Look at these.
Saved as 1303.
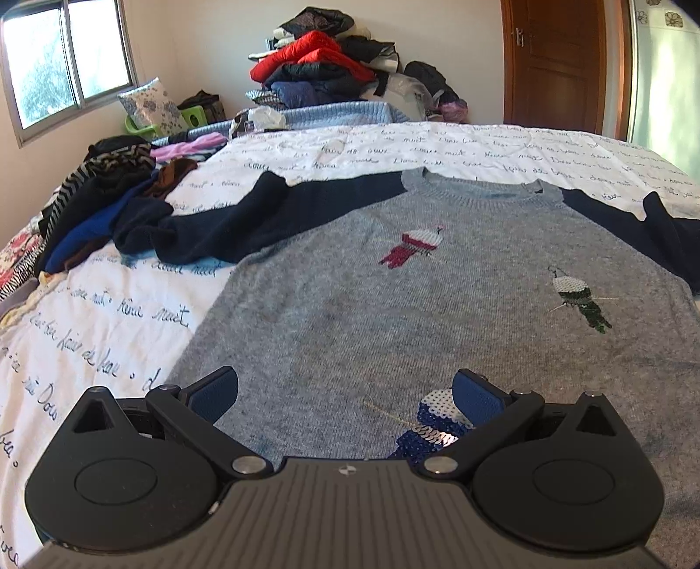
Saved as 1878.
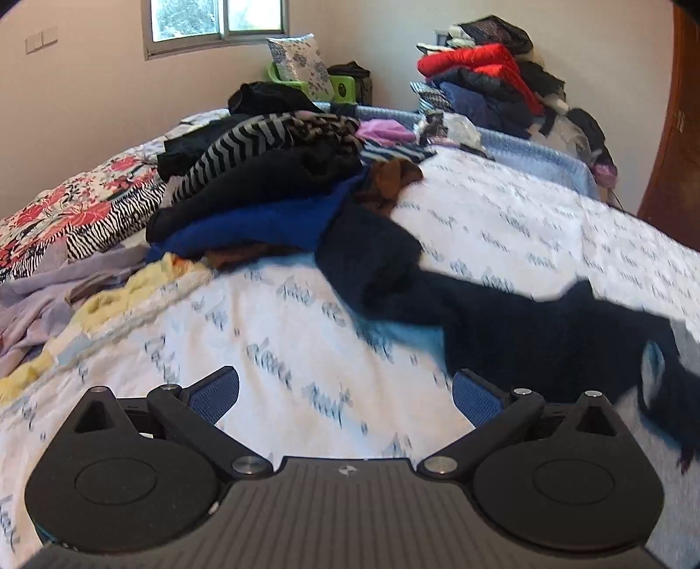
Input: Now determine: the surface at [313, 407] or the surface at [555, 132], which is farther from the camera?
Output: Of the surface at [313, 407] and the surface at [555, 132], the more distant from the viewpoint is the surface at [555, 132].
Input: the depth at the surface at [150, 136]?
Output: The range from the camera to the surface at [150, 136] is 136.2 cm.
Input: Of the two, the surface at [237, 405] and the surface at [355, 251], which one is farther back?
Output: Comparing the surface at [355, 251] and the surface at [237, 405], the more distant object is the surface at [355, 251].
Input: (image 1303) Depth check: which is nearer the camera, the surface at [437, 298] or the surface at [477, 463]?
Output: Of the surface at [437, 298] and the surface at [477, 463], the one in front from the camera's view is the surface at [477, 463].
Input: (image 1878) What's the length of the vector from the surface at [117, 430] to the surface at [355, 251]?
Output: Measured in 3D, the distance from the surface at [117, 430] to the surface at [355, 251] is 25.9 cm.
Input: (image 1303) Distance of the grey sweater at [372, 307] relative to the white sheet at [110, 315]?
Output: Between the white sheet at [110, 315] and the grey sweater at [372, 307], the distance is 25.8 cm.
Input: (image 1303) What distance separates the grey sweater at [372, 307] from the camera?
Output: The camera depth at the grey sweater at [372, 307] is 23.2 cm.
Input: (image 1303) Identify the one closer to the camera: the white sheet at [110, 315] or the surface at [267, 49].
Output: From the camera's viewpoint, the closer of the white sheet at [110, 315] and the surface at [267, 49] is the white sheet at [110, 315].
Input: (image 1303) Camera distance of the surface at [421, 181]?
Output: The distance from the camera to the surface at [421, 181] is 37.5 cm.
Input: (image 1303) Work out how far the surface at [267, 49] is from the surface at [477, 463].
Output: A string stretched from the surface at [267, 49] to the surface at [477, 463] would measure 278.9 cm.
